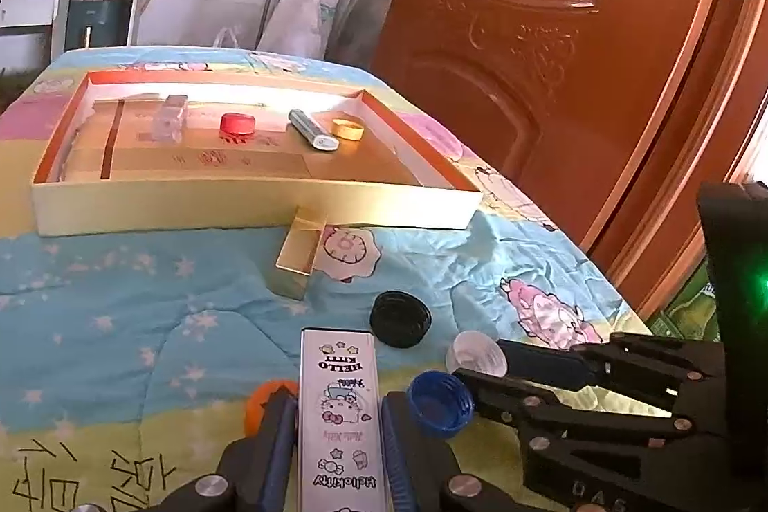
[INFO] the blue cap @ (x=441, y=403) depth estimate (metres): 0.179
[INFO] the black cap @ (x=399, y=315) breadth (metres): 0.030
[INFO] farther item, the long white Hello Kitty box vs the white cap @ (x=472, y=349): white cap
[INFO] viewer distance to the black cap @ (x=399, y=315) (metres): 0.212
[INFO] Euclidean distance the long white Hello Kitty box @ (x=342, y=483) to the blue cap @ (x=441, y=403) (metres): 0.084
